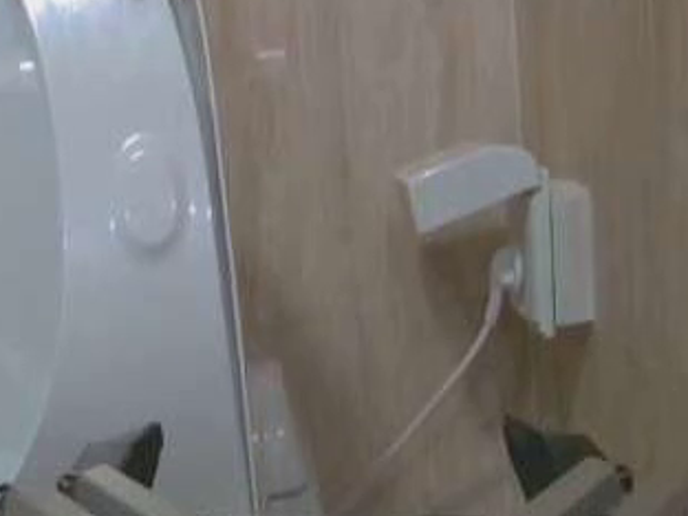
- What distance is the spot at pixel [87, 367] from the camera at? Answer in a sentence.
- The camera is separated from the spot at pixel [87, 367] by 35.3 centimetres.
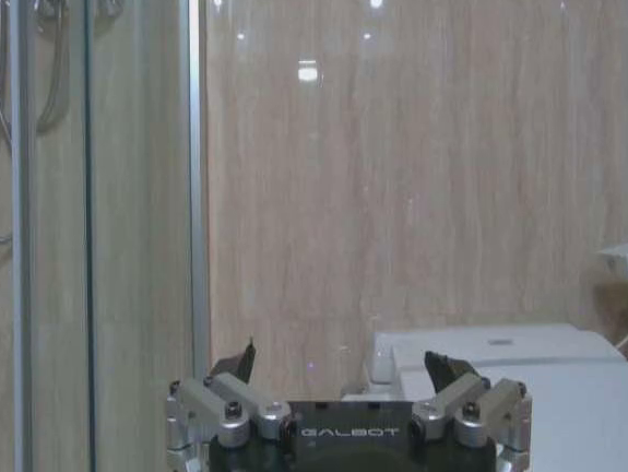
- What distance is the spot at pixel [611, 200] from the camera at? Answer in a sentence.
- The camera is separated from the spot at pixel [611, 200] by 84.0 centimetres.
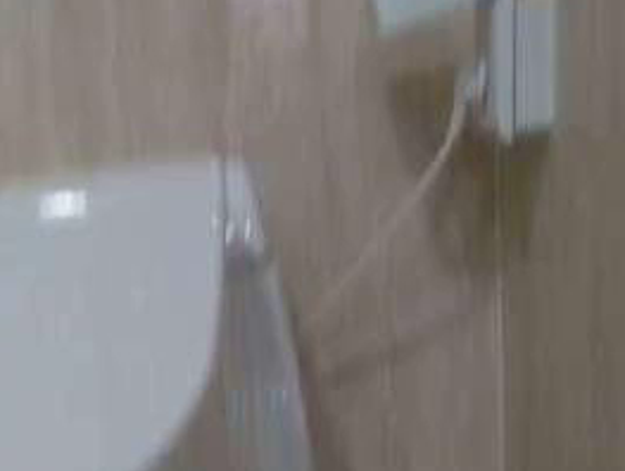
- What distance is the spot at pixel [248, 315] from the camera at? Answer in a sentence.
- The camera is separated from the spot at pixel [248, 315] by 63.6 centimetres.
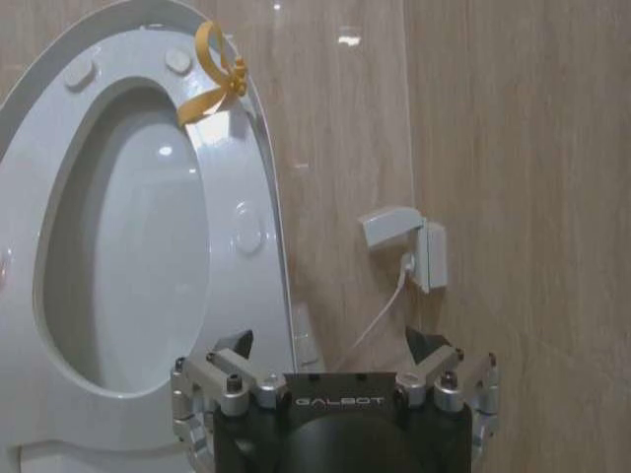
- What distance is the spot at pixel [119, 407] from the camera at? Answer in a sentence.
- The camera is separated from the spot at pixel [119, 407] by 36.3 centimetres.
